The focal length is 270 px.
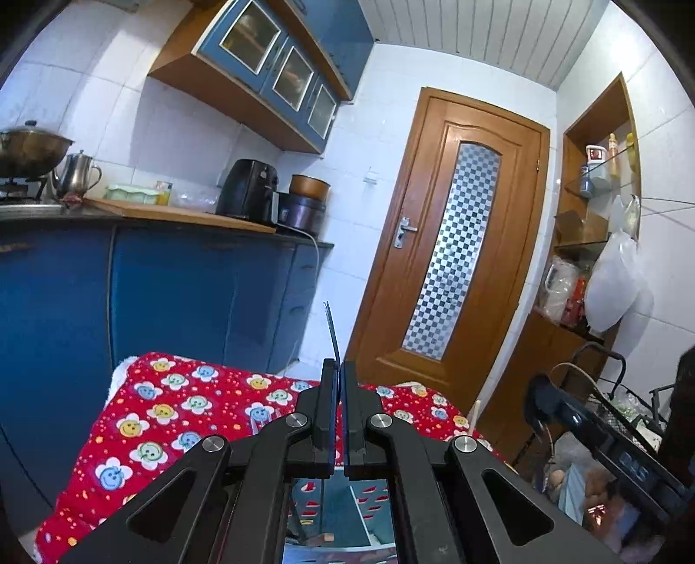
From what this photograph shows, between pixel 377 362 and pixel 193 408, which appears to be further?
pixel 377 362

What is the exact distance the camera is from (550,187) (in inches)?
44.25

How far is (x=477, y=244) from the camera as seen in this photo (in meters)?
1.331

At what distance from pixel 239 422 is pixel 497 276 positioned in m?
1.442

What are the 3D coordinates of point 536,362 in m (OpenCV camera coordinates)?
(0.867, 0.293, 0.942)

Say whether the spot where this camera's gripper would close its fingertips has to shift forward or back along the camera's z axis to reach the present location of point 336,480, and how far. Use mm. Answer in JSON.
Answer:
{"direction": "forward", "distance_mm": 26}

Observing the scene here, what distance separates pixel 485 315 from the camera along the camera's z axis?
4.435 feet

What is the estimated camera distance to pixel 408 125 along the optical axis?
133.6 cm

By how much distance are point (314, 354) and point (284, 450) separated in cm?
166.7

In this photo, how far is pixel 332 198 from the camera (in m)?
1.527

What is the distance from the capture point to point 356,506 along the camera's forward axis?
5.70 inches

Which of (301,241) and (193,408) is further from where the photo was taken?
(301,241)

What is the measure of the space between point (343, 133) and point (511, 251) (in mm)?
1221

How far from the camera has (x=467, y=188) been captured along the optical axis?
1303 mm

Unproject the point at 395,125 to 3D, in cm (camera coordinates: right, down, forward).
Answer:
(32.7, -103.9, 135.6)

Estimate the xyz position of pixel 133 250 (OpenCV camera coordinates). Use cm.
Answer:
(-45.3, -10.1, 44.8)

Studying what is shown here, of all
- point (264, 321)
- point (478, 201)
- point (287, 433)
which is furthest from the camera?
point (478, 201)

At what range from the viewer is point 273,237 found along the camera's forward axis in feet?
3.181

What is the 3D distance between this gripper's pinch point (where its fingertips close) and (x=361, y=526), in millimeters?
119

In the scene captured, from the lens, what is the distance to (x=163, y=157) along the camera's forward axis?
2.692ft

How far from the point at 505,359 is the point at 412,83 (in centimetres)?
178.9

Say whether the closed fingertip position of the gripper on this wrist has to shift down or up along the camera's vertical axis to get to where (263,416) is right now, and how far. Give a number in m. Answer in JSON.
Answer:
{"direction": "down", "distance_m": 0.125}

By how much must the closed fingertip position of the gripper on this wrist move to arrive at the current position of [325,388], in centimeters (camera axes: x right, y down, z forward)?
(-0.6, 0.0, -3.2)

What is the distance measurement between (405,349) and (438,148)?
1200 millimetres

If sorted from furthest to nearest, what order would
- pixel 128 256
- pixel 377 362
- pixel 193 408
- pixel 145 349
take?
1. pixel 377 362
2. pixel 145 349
3. pixel 128 256
4. pixel 193 408

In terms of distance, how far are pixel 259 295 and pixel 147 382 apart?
0.771 meters
